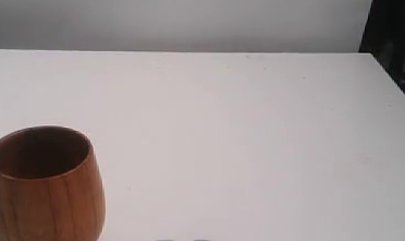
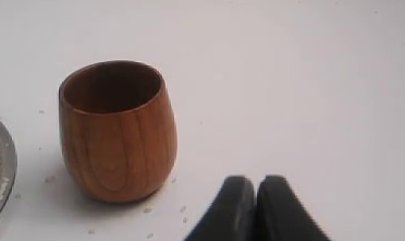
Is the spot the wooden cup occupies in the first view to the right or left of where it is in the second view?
Left
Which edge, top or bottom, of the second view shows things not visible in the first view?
Bottom
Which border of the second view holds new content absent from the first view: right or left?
Left
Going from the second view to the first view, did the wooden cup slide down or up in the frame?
Down
